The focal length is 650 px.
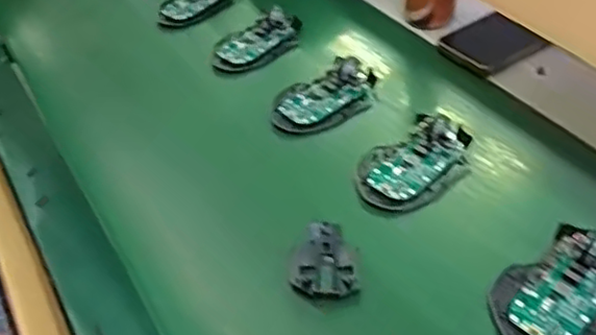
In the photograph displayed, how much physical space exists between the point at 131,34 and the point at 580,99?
0.499 m

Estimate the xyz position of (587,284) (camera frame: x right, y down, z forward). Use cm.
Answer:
(20.3, 8.2, 47.5)

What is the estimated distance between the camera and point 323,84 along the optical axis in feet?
2.157

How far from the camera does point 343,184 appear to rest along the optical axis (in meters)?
0.634

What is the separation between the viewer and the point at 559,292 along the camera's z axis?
1.543 feet

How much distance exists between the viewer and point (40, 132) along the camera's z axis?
630mm

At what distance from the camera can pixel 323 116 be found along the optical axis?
0.631 m

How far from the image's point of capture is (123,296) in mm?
477

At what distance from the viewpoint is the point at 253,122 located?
0.647 m

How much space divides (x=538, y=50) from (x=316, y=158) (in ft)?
0.809

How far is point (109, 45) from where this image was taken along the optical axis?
30.16 inches

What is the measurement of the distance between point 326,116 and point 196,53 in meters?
0.199

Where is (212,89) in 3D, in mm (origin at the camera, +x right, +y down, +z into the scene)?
(-94, -85, 695)

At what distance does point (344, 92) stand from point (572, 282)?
0.274 meters

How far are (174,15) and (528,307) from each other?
1.741ft

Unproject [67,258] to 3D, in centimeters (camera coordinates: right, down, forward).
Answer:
(-19.3, 7.5, 53.1)

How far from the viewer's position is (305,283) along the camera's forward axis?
0.489 meters
